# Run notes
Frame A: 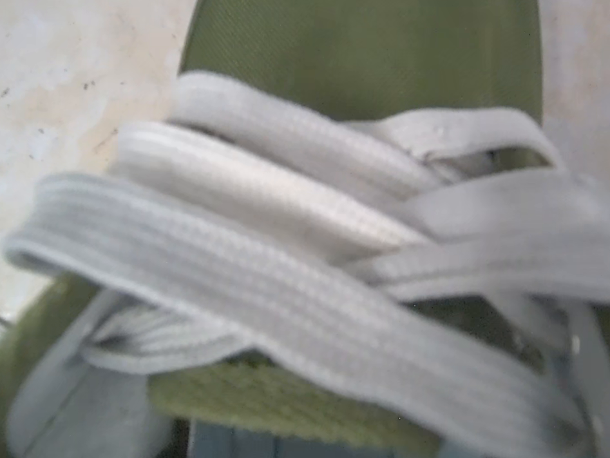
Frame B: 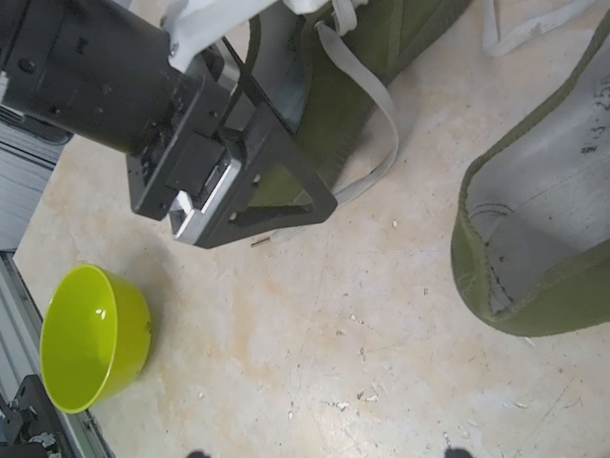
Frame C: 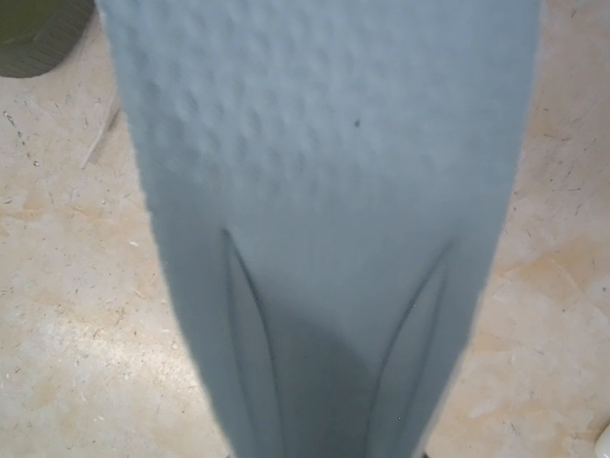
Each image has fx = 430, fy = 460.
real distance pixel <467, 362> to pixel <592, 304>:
0.076 metres
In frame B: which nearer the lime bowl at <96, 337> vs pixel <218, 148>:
pixel <218, 148>
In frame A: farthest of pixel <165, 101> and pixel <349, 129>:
pixel <165, 101>
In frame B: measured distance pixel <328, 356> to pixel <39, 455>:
0.304 metres
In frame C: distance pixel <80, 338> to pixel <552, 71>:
0.305 metres
